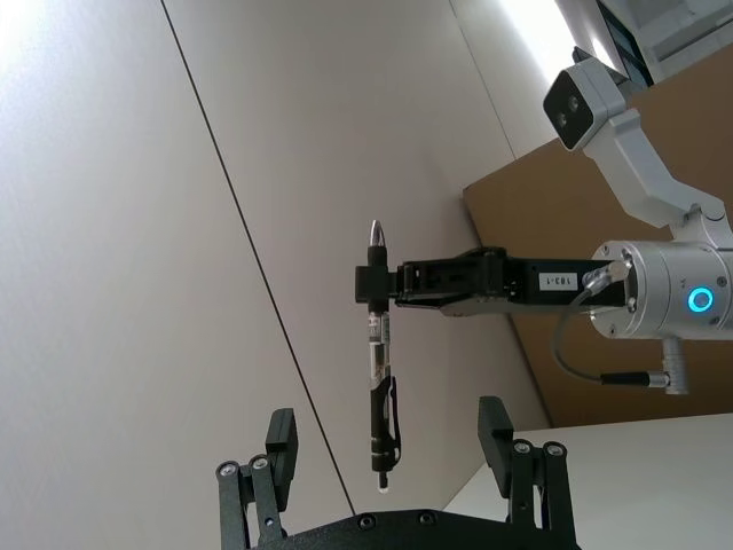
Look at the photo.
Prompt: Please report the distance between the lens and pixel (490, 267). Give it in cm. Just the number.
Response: 22.4

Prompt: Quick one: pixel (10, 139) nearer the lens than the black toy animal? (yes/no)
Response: no black toy animal in view

